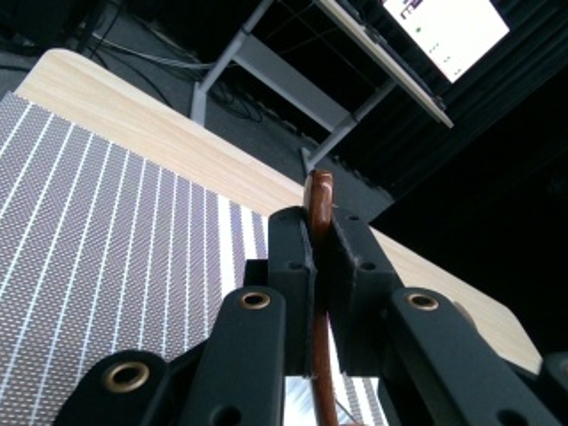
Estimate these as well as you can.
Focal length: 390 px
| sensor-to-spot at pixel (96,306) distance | 18.7 centimeters |
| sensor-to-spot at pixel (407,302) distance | 6.9 centimeters |
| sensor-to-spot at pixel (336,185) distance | 239.1 centimeters |
